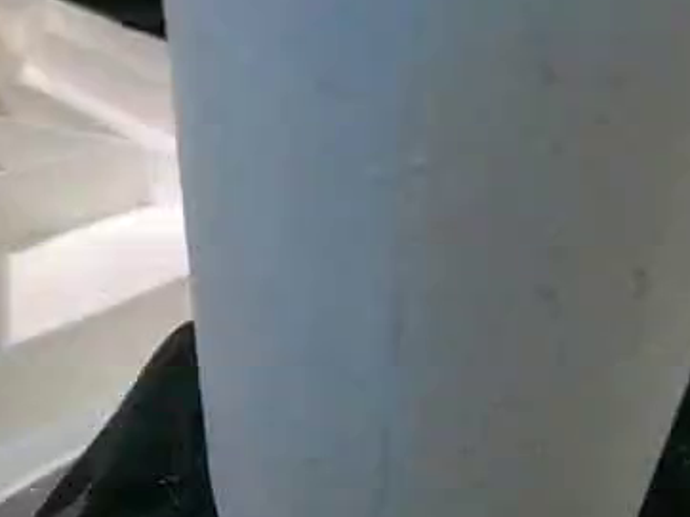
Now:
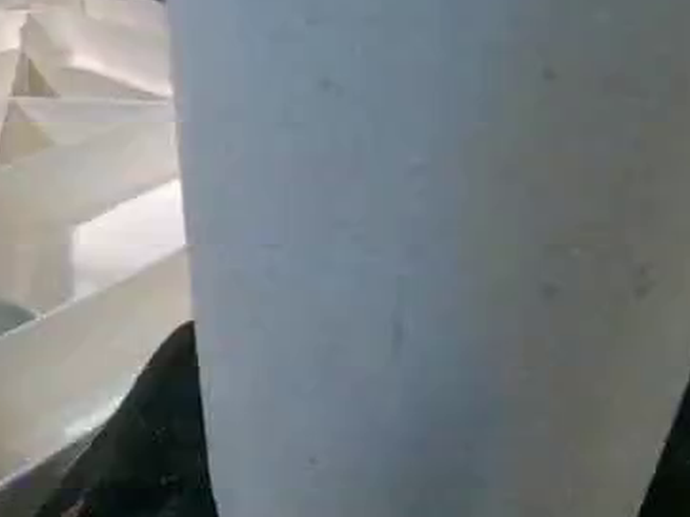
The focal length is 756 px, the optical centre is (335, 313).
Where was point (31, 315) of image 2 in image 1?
out of view
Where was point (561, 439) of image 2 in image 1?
out of view
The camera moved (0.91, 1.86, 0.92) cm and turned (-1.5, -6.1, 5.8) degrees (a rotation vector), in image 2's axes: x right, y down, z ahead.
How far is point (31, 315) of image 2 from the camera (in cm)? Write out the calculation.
In image 1: out of view, so can't triangulate
Depth: about 27.9 cm
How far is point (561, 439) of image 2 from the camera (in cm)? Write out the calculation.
In image 1: out of view, so can't triangulate
Depth: about 5.5 cm
